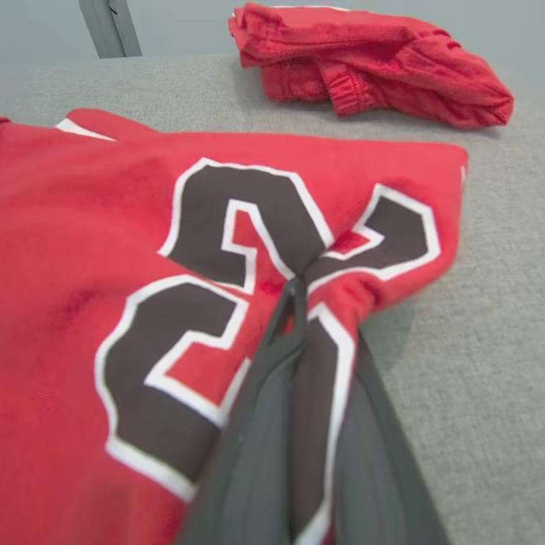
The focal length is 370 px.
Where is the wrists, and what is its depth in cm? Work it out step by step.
Location: (364, 60)
Endpoints: (238, 51), (498, 78)
Apparent size = sqrt((498 - 238)^2 + (78 - 51)^2) = 261 px
Actual size: about 14.4 cm
Depth = focal length * actual size / apparent size = 370 * 14.4 / 261 = 20.4 cm
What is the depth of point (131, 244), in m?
0.111
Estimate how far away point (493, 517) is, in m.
0.099
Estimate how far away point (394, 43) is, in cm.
19.3
